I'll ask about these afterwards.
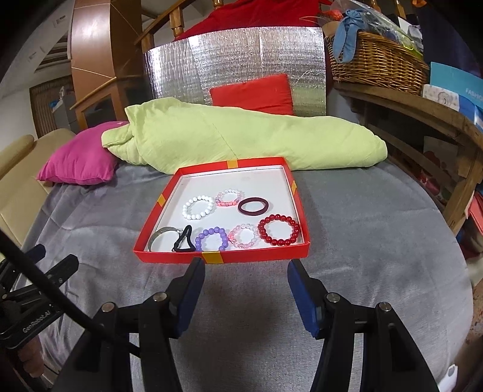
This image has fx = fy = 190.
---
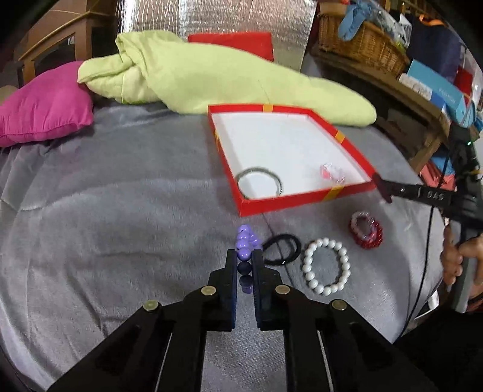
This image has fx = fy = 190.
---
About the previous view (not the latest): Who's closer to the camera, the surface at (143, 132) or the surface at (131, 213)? Of the surface at (131, 213) and the surface at (143, 132), the one nearer the lens is the surface at (131, 213).
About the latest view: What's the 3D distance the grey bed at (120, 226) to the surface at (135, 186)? distance from the grey bed at (120, 226) to the surface at (135, 186) is roughly 0.066 m
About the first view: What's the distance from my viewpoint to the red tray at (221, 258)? Relative to the camera, the red tray at (221, 258) sits at a depth of 0.243 m.
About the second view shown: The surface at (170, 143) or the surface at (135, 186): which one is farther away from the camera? Between the surface at (170, 143) and the surface at (135, 186), the more distant from the lens is the surface at (170, 143).
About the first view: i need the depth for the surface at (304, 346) From the lens, the surface at (304, 346) is about 0.153 m away.
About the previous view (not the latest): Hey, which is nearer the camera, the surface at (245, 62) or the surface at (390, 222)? Of the surface at (245, 62) and the surface at (390, 222), the one in front from the camera's view is the surface at (390, 222).
